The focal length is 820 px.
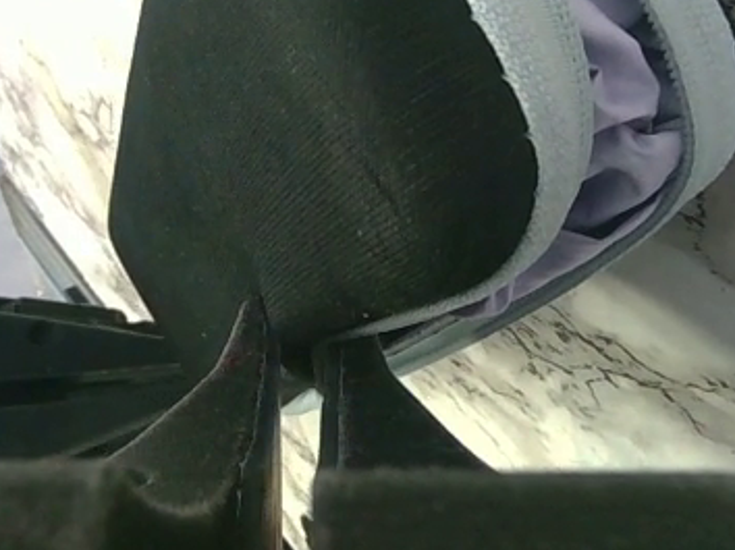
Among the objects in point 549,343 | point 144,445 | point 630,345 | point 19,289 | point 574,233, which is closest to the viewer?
point 144,445

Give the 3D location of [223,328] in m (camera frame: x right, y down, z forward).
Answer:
(-0.028, 0.010, 0.161)

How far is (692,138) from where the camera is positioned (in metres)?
0.097

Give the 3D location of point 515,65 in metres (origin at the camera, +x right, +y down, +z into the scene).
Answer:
(0.016, -0.023, 0.088)

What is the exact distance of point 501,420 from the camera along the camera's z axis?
0.656ft

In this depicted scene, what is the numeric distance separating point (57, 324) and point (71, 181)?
0.963 ft

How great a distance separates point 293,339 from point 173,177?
4.9cm

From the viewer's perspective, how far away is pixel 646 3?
90 mm

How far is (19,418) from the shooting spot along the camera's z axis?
229mm

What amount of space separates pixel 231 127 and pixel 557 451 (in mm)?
107

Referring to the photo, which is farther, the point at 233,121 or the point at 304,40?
the point at 233,121

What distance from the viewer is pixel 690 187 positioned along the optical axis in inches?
4.08

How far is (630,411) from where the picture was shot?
6.22 inches

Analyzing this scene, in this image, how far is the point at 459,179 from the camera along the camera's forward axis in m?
0.094

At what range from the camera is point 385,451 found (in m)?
0.082

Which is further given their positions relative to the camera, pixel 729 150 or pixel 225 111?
pixel 225 111

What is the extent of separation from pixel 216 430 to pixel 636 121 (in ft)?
0.200

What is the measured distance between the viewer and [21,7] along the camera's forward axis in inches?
16.51

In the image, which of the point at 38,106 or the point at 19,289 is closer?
the point at 38,106

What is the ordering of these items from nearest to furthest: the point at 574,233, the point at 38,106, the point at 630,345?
the point at 574,233 < the point at 630,345 < the point at 38,106

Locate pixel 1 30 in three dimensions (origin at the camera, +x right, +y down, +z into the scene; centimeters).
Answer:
(-22.7, -15.1, 48.7)

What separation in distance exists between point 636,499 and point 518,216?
0.063 meters

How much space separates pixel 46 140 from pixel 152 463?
489 mm
